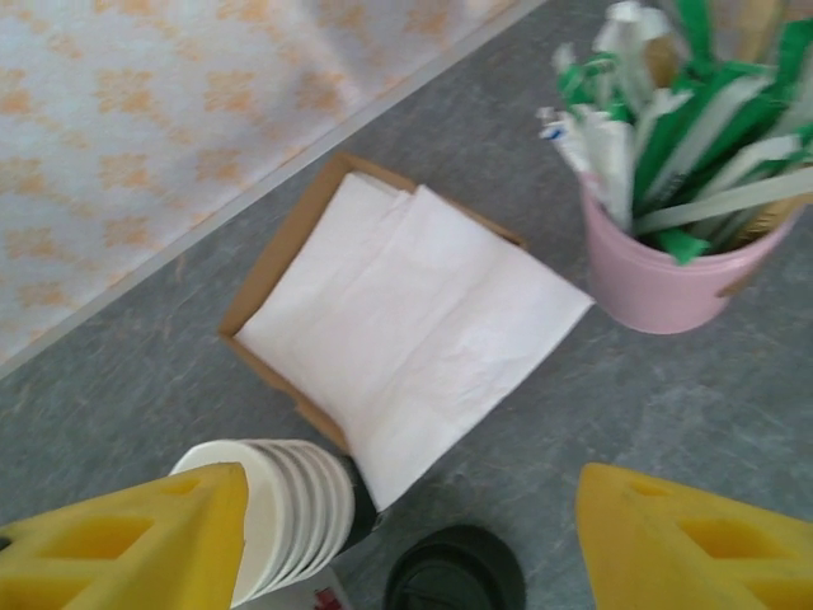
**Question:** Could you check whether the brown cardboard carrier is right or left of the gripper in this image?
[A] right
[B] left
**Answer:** B

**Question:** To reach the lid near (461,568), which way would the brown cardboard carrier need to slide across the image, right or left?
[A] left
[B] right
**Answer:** B

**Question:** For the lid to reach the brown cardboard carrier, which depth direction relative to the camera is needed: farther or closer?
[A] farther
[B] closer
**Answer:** A

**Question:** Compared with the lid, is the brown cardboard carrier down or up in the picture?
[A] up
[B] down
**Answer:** A

